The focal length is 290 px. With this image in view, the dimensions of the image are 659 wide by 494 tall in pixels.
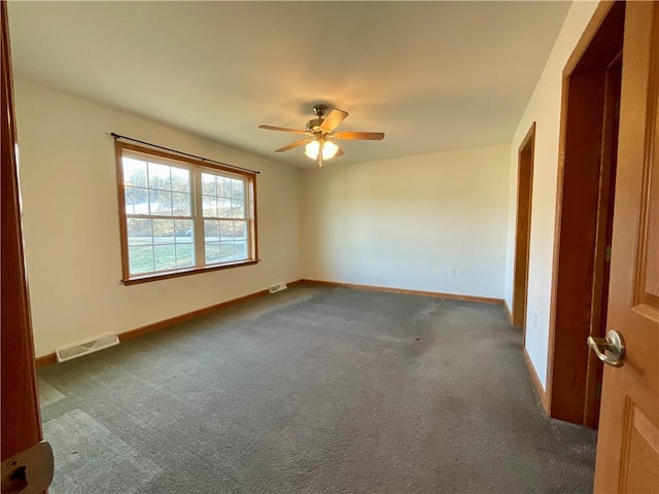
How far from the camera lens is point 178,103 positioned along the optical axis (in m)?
2.75

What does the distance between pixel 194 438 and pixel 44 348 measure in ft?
6.31

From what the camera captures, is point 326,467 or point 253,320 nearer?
point 326,467

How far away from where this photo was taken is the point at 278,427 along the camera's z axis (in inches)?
68.2

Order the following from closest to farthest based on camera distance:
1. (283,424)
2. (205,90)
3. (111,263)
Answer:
(283,424), (205,90), (111,263)

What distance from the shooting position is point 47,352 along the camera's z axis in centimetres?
254

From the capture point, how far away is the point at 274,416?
6.03 feet

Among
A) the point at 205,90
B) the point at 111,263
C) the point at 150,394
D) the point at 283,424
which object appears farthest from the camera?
the point at 111,263

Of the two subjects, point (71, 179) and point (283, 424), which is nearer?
point (283, 424)

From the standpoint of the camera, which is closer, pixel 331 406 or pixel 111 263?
pixel 331 406

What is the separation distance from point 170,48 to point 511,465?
10.3ft

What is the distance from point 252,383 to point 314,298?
251 centimetres

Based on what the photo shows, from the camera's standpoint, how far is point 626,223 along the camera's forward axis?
0.74 metres

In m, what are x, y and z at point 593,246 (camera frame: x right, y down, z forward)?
(1.48, 0.00, 1.62)

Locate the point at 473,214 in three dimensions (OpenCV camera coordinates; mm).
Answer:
(2207, -498, 4441)

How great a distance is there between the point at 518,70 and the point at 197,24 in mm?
2248

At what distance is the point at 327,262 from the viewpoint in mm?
5793

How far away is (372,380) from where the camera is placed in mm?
2250

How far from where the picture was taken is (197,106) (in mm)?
2814

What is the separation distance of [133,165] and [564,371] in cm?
421

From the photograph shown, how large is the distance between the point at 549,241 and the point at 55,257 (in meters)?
3.98

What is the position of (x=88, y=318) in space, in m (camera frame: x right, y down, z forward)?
(-2.35, 0.70, 2.81)

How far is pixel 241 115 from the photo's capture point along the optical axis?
302cm
